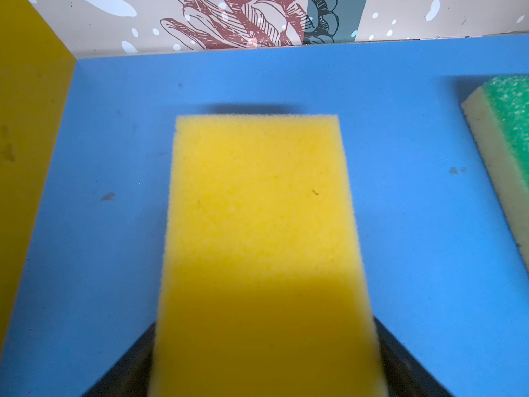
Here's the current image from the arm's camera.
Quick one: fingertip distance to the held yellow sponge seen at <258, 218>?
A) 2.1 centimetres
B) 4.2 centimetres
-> B
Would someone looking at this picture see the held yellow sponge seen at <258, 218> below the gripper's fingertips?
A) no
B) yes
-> A
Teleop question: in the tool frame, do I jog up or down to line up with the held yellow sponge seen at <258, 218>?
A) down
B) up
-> B
